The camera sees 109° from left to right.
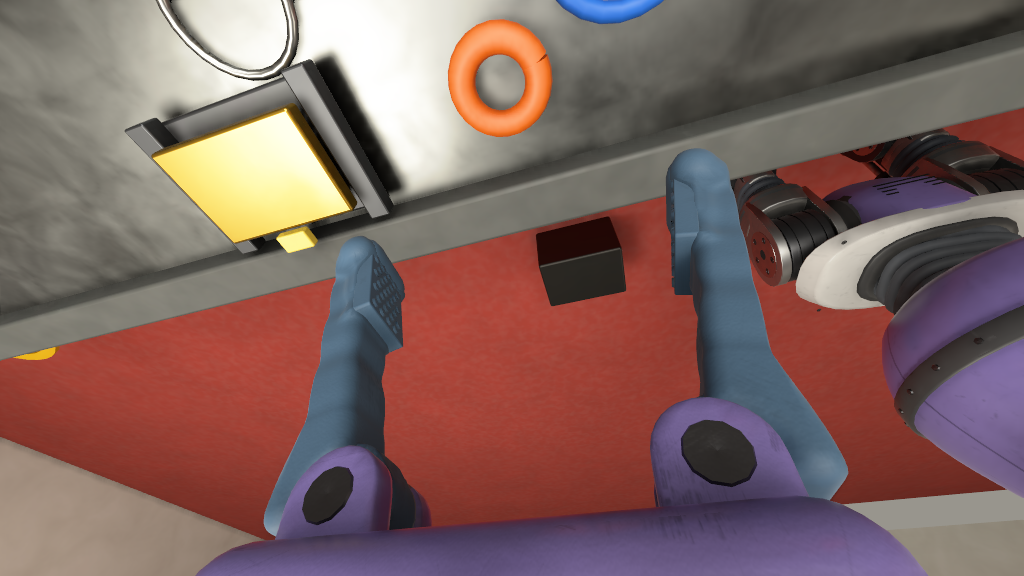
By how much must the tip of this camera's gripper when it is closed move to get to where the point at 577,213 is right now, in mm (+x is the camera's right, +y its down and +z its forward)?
(59, -49, 211)

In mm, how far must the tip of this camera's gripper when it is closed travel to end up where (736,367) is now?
87

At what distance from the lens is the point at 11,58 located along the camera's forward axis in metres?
0.290

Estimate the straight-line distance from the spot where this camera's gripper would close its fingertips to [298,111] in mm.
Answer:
248

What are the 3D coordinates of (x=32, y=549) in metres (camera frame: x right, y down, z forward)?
(-3.487, 1.902, 2.654)

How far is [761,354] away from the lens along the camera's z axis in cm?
6.3

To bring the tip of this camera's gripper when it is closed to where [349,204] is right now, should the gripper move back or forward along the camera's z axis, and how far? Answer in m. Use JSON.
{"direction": "forward", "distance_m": 0.186}

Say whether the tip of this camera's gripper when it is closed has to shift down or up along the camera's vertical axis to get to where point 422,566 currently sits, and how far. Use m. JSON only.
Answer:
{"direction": "down", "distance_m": 0.053}

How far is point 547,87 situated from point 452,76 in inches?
2.93

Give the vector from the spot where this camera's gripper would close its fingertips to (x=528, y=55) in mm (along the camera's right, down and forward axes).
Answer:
(10, -151, 138)

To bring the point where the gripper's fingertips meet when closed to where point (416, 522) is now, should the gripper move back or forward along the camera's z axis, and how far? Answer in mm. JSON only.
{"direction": "back", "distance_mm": 60}

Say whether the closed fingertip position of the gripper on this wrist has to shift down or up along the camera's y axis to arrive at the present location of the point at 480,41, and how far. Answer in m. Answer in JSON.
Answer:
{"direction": "up", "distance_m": 0.158}

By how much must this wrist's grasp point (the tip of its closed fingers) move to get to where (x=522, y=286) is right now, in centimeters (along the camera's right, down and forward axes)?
(4.6, 1.5, 154.5)

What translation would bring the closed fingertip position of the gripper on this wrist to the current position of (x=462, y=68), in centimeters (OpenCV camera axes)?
(-4.0, -14.5, 14.3)

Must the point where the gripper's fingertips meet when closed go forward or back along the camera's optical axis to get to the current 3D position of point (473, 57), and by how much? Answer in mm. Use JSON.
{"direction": "forward", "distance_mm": 138}

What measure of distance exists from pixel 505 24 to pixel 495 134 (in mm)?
77

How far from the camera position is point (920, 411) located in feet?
1.632

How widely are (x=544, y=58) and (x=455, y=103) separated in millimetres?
77

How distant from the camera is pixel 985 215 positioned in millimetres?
595

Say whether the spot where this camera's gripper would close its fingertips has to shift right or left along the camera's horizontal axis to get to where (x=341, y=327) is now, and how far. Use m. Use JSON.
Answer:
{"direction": "left", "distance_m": 0.051}
